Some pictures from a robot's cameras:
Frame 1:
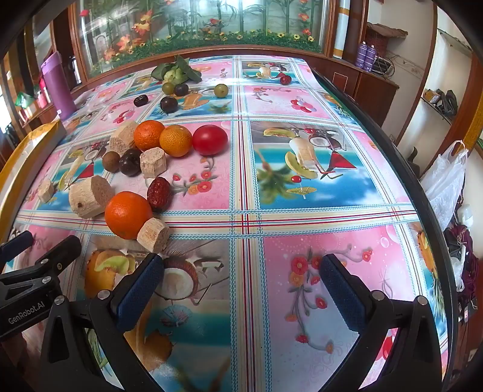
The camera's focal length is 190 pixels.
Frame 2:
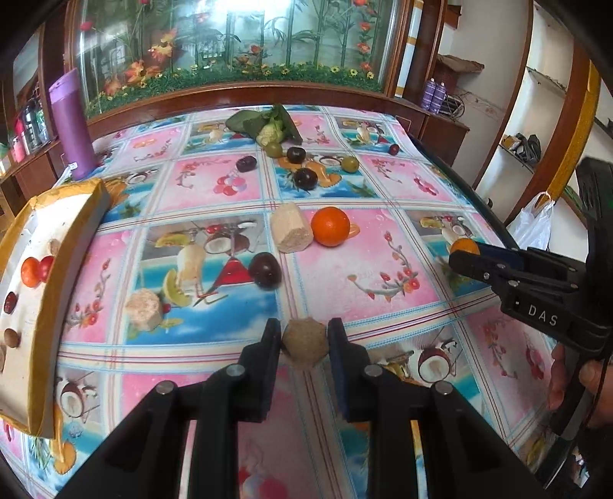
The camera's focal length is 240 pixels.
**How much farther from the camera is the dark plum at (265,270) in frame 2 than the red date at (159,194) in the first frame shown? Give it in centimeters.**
3.9 centimeters.

